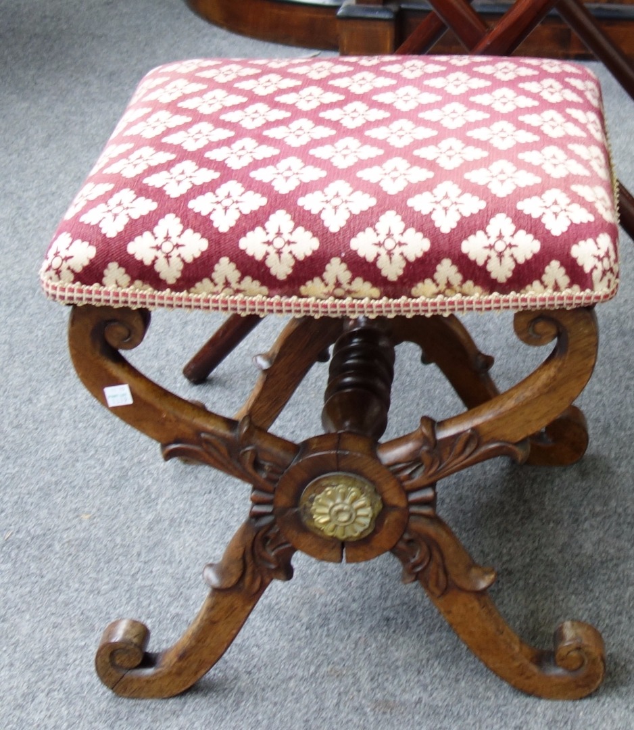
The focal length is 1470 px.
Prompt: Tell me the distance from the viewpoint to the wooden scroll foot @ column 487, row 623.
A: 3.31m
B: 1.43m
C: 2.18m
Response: B

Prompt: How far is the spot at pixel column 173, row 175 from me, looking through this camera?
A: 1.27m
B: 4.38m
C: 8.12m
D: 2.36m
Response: A

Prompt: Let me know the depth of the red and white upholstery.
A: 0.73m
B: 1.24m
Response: B

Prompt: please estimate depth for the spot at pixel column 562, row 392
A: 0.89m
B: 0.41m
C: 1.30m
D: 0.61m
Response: C

